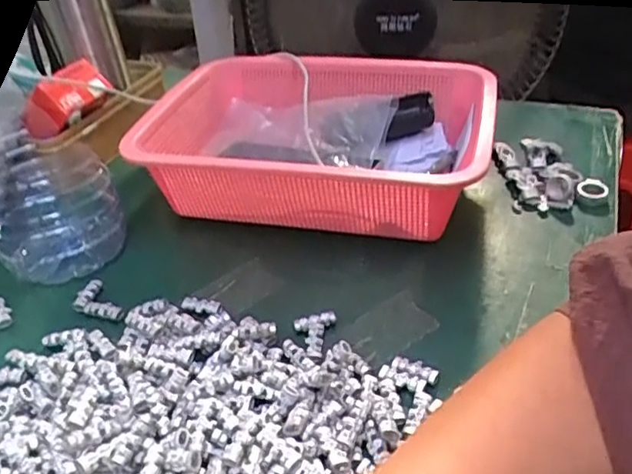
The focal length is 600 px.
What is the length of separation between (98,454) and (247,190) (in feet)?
0.756

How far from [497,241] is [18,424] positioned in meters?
0.364

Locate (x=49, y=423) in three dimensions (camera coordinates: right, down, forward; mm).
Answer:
(-157, 110, 353)

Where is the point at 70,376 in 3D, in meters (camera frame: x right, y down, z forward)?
(-0.156, 0.089, 0.382)

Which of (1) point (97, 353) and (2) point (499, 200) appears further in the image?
(2) point (499, 200)

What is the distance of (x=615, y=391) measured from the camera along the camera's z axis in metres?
0.265

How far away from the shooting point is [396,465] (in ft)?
0.867

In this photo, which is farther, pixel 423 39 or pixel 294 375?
pixel 423 39

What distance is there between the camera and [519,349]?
30.5 centimetres

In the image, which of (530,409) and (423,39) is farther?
(423,39)

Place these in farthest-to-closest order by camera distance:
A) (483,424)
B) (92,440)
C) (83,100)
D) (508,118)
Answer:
1. (508,118)
2. (83,100)
3. (92,440)
4. (483,424)

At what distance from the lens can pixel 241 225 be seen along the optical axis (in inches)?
20.66

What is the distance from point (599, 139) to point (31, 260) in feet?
1.776

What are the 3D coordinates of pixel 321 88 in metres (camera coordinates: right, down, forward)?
(0.005, -0.144, 0.583)

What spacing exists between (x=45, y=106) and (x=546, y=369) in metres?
0.481

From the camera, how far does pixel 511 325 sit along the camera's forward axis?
1.362 feet

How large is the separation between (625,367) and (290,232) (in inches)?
11.73

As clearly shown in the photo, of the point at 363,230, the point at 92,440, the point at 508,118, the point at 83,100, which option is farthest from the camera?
the point at 508,118

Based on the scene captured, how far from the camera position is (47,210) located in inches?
18.42

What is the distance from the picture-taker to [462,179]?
0.431m

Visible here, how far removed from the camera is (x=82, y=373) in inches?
15.06

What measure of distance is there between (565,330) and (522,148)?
0.283m

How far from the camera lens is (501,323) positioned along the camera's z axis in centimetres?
41.6
